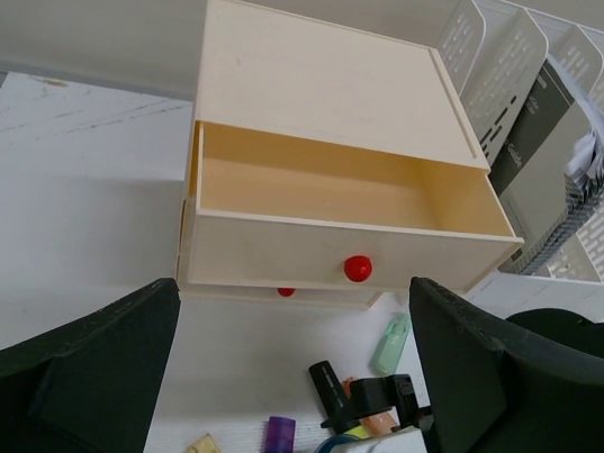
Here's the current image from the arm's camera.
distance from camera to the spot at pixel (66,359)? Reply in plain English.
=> Estimated at 3.2 inches.
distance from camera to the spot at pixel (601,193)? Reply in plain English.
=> Estimated at 15.5 inches.
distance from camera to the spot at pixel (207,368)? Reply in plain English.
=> Estimated at 16.9 inches.
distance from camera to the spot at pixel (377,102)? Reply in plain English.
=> Estimated at 14.1 inches.
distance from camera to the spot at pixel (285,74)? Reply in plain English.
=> Estimated at 13.6 inches.
